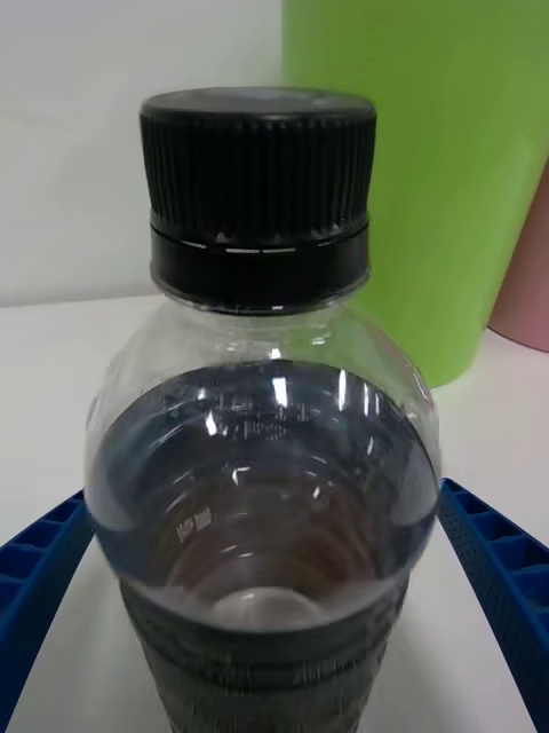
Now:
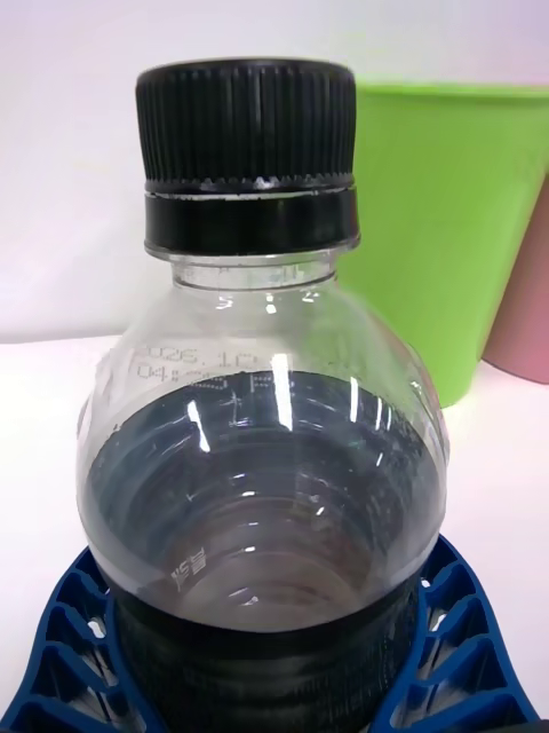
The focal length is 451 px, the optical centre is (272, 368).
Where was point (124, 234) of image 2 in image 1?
[54, 169]
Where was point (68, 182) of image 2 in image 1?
out of view
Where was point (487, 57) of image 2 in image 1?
out of view
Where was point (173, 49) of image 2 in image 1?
out of view
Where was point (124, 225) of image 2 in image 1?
[53, 157]
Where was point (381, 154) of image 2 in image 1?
[357, 21]
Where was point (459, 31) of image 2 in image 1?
out of view
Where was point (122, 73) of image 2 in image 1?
out of view
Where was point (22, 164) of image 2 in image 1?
out of view
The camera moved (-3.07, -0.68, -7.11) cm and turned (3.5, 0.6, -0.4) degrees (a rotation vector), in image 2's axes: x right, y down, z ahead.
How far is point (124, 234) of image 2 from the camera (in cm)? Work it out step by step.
Same point in image 1: (54, 169)
Lens distortion: small
Corrected for the turn = (54, 169) rotated by (-3.5, -0.6, 0.4) degrees = (55, 199)
Disparity in x = 55 - 124 = -69 px
Pixels from centre = 55 - 272 = -217 px
Depth = (focal length × move right - pixels from centre × move ahead) / disparity = (451 × (-3.07) - (-217) × (-7.11)) / (-69) = (-1384.57 - 1542.87) / (-69) = -2927.44 / (-69) = 42.4 cm
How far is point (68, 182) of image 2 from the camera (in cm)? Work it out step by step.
Same point in image 1: out of view, so can't triangulate
Estimated depth ≈ 38.6 cm
